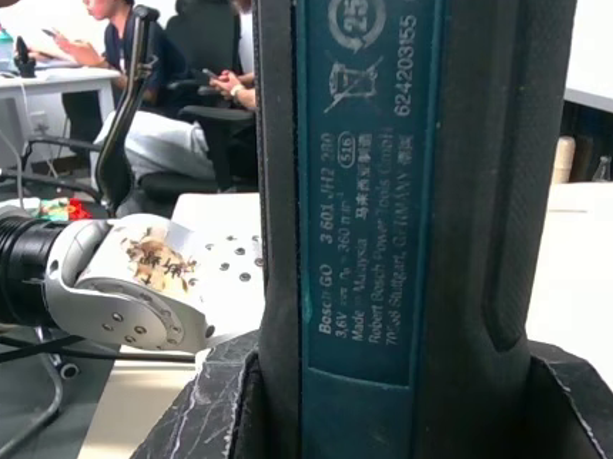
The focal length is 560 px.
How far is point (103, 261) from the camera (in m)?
0.249
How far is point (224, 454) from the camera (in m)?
0.060
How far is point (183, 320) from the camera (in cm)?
25.2
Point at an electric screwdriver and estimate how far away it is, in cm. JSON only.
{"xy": [415, 64], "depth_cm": 5.6}
